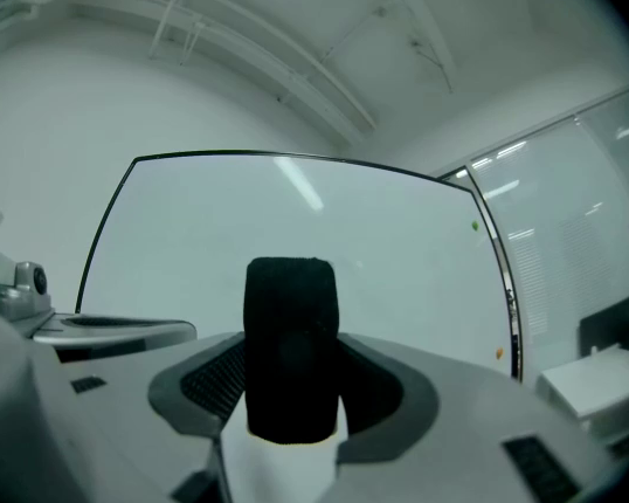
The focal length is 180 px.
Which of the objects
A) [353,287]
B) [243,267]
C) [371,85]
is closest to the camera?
[243,267]

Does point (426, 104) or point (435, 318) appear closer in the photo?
point (435, 318)

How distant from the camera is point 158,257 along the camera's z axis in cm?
26.6

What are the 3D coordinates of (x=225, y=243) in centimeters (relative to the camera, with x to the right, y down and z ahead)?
(-17.0, -1.4, 30.9)

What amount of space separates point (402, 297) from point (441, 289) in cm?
12.3

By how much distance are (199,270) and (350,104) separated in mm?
2411

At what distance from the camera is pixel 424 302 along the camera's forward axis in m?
0.356

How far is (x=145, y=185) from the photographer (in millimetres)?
306

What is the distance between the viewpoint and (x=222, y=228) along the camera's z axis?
1.043ft

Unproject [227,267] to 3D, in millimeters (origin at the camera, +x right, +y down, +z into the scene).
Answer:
(-157, 30, 295)

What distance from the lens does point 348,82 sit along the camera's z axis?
5.112ft

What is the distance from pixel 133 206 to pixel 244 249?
31.0cm

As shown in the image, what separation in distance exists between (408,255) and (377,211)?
12.8 centimetres

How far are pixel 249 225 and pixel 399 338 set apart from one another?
37.1cm

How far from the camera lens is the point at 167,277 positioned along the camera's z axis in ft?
0.851

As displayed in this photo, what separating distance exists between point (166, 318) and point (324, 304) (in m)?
0.308

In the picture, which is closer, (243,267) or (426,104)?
(243,267)

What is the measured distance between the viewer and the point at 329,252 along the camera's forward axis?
1.149 feet

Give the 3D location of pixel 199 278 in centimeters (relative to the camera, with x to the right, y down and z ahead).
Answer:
(-20.5, 5.2, 27.5)

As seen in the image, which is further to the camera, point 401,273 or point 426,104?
point 426,104

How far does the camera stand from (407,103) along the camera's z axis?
5.444ft

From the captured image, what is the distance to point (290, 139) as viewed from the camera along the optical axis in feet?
5.077

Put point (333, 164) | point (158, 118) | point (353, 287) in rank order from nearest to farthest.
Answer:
point (353, 287)
point (333, 164)
point (158, 118)
